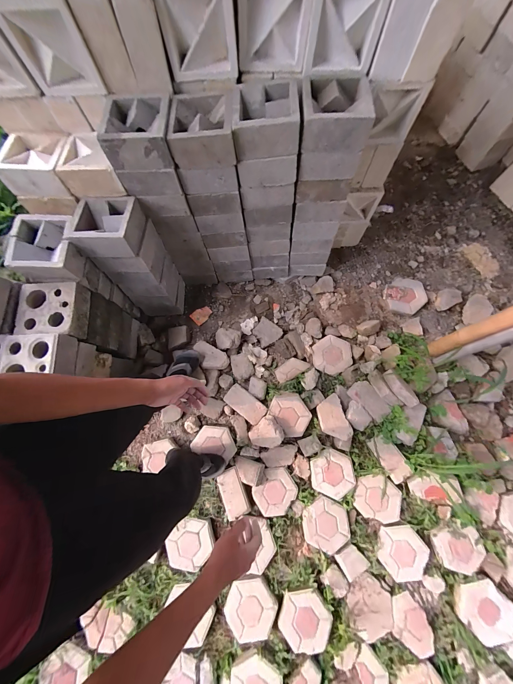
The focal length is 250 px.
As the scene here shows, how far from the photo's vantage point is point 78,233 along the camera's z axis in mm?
850

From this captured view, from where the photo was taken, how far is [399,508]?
113.7cm

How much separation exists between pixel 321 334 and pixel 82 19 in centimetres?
131.6

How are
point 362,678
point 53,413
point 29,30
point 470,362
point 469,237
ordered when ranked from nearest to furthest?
point 53,413 < point 29,30 < point 362,678 < point 470,362 < point 469,237

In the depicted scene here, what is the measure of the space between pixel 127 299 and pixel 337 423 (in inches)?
45.96

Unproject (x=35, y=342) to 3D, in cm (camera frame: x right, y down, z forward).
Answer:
(-74.4, 0.2, 85.9)

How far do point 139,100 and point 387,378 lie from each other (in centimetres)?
141.1

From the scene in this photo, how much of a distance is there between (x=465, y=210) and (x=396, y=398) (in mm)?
1415

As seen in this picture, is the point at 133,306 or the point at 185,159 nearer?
the point at 185,159

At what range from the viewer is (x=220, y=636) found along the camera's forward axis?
1.032m

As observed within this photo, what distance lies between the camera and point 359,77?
0.797 metres

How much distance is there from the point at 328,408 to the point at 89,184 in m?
1.326

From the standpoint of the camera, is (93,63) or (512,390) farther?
(512,390)

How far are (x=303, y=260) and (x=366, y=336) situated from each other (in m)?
0.530

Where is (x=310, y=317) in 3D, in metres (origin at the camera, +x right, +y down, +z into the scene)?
(0.310, -0.141, 1.451)

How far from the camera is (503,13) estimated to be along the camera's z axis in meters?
1.414

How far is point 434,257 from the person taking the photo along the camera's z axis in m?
1.558

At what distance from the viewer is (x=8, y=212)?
50.11 inches

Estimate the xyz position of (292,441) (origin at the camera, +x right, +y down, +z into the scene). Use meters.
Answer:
(0.177, 0.492, 1.259)

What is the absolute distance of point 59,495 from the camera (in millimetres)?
590

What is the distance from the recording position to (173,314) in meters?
1.396

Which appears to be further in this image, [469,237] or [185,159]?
[469,237]

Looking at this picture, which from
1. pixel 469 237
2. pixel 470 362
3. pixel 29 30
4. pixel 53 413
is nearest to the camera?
pixel 53 413
